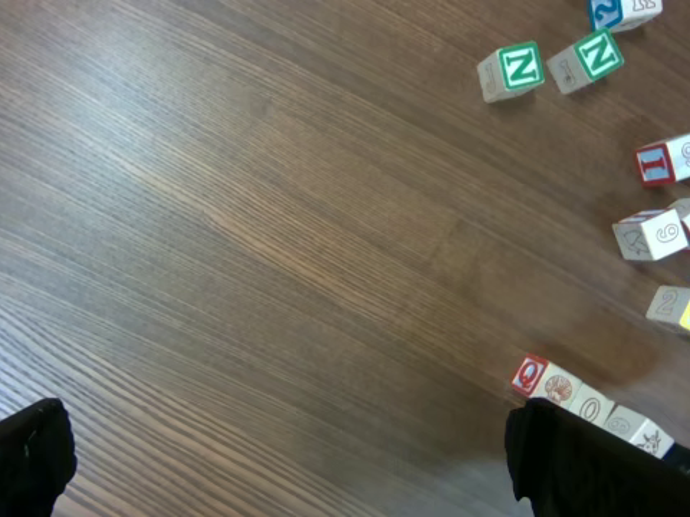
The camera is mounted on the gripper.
**Question:** How far laterally do the gripper fingers have to travel to be aligned with the pale wooden cube at <649, 231>?
1: 0.254 metres to the left 2: 0.254 metres to the right
**Answer:** 2: 0.254 metres to the right

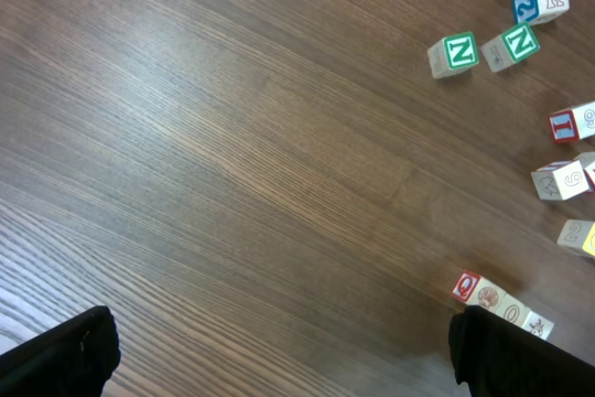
**Question:** How far laterally do the gripper fingers have to travel to be aligned with the pale wooden cube at <559, 176>?
1: 0.254 metres to the left 2: 0.254 metres to the right
**Answer:** 2: 0.254 metres to the right

